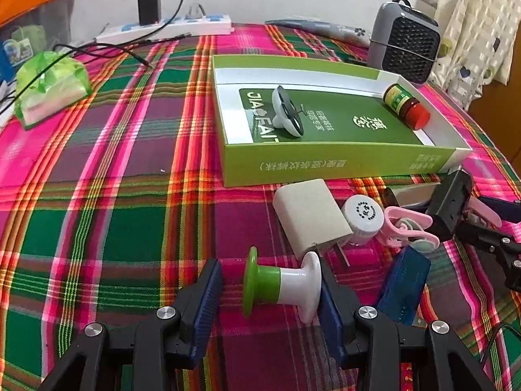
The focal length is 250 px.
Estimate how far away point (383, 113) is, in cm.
25.2
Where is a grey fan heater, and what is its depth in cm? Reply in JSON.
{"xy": [406, 38], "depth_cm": 26.2}
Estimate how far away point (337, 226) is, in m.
0.13
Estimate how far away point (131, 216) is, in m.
0.14
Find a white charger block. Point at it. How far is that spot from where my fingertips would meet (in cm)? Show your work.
Where the fingertips would meet: at (263, 265), depth ≈ 13.1 cm
White charger block: at (311, 217), depth ≈ 13.1 cm
Ahead = object depth - fingertip depth = 13.1 - 13.1 = 0.0 cm
Right of the fingertips ≈ 2.5 cm
Down from the fingertips ≈ -2.5 cm
Straight-line distance = √(ahead² + right² + down²) = √(0.0² + 2.5² + (-2.5)²) = 3.5 cm
